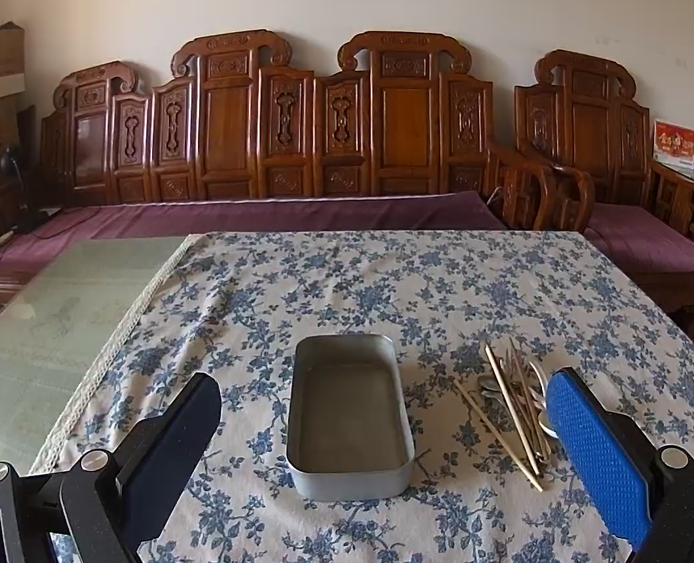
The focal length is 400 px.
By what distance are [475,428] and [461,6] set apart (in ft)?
5.147

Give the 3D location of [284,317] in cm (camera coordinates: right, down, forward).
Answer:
(-10.2, 5.8, 64.8)

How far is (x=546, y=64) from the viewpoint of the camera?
133.7cm

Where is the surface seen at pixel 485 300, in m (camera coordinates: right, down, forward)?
(0.240, 0.034, 0.673)

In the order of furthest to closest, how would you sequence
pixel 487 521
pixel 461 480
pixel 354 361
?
pixel 354 361 → pixel 461 480 → pixel 487 521

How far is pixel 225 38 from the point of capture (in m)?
1.360

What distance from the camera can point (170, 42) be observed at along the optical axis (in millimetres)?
1390

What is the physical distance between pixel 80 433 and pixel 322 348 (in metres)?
0.353

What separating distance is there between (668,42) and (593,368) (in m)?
1.875

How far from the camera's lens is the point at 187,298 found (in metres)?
0.694

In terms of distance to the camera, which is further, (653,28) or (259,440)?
(653,28)

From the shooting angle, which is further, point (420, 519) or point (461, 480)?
point (461, 480)

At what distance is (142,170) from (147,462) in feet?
5.806

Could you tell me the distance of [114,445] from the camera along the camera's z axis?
0.404m

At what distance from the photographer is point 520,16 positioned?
4.223 ft

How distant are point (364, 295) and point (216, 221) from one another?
833mm

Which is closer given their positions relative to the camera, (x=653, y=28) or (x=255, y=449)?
(x=255, y=449)

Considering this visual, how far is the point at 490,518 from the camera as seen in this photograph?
0.328 m

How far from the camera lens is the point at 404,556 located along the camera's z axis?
30.5 cm

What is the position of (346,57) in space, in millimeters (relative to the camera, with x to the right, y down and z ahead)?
(-17, -861, 1388)

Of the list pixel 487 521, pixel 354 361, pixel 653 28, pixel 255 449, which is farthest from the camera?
pixel 653 28

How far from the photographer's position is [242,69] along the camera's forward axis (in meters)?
1.412

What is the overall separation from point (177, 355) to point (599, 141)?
173.7cm
